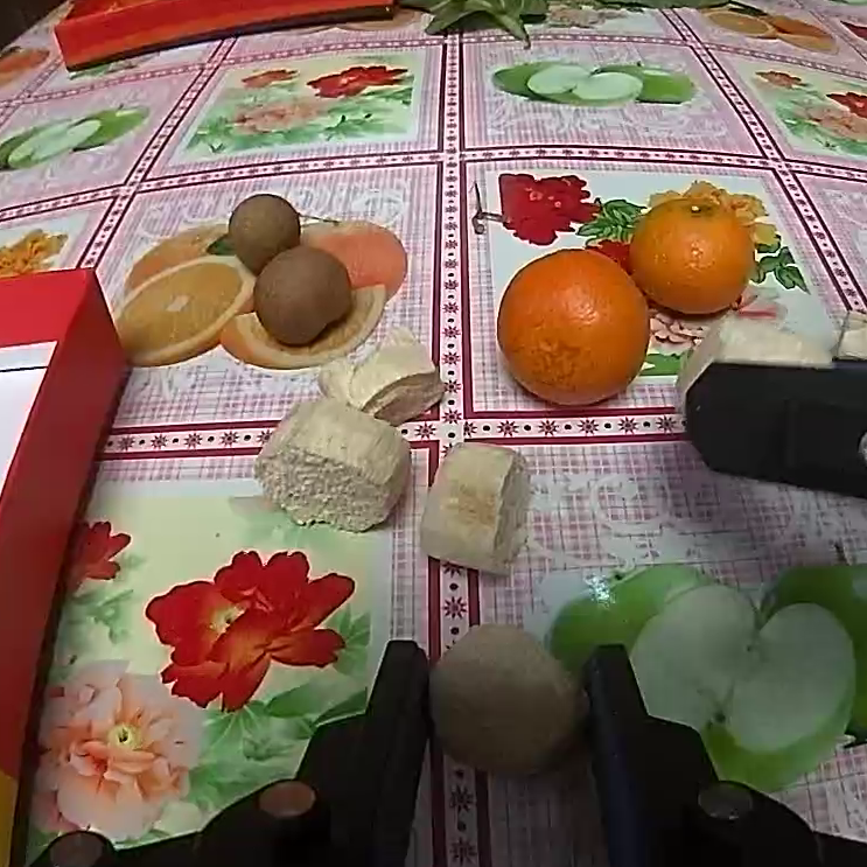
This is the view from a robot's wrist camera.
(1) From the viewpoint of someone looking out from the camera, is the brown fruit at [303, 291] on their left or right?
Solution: Left
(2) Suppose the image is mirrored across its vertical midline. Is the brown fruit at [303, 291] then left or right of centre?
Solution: Right
